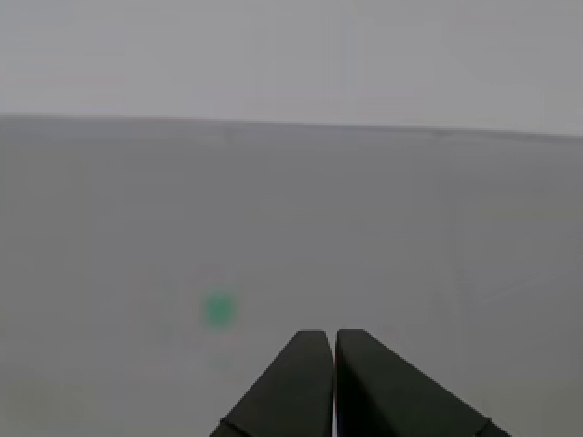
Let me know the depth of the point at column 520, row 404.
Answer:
42 cm
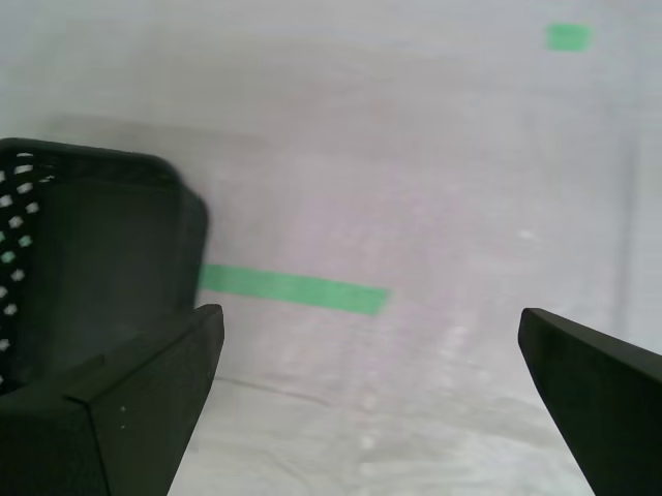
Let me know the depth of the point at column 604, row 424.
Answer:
8 cm
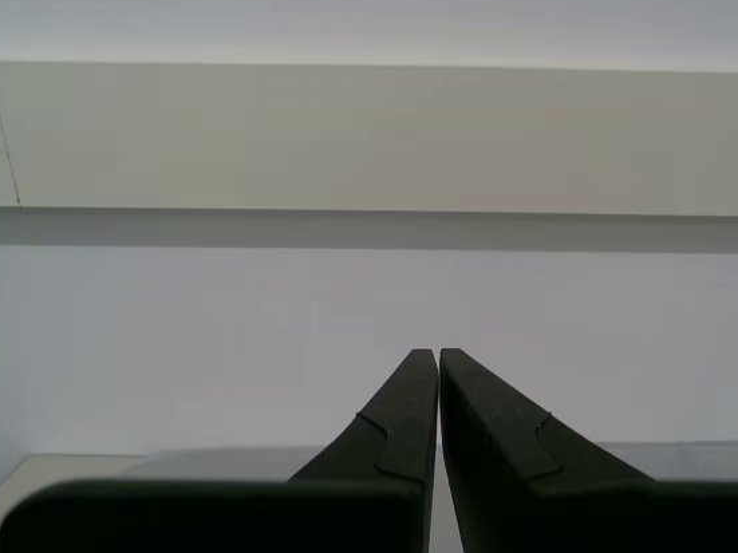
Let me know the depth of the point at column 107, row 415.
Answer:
56 cm
